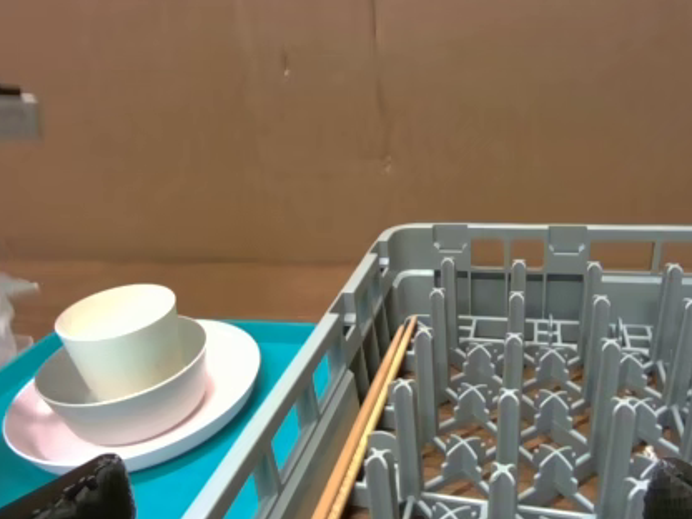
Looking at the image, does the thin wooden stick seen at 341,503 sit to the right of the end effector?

no

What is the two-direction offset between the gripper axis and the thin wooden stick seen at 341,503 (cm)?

Shift 2.5 centimeters left and 15.8 centimeters down.

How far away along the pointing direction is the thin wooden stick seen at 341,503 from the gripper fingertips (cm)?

That'd be 14.7 centimeters.

